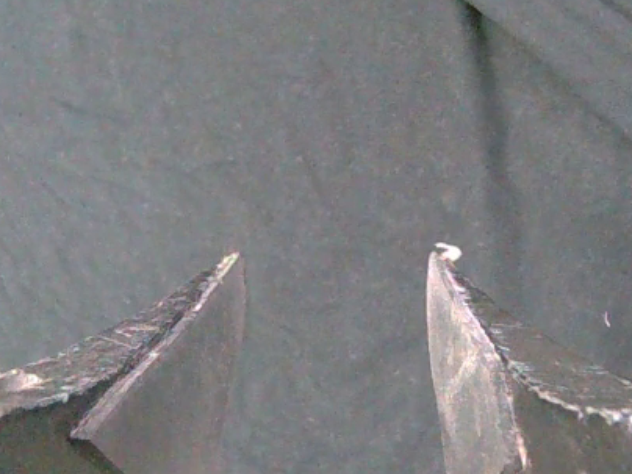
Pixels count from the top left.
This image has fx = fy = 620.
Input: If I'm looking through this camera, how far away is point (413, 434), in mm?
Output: Around 262 millimetres.
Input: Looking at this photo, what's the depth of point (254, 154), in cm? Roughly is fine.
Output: Around 29 centimetres.
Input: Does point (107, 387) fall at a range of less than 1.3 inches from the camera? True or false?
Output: False.
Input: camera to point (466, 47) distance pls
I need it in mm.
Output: Around 244 millimetres.
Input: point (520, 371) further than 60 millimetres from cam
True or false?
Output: True.
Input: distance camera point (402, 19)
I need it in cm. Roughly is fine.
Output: Around 26 centimetres.
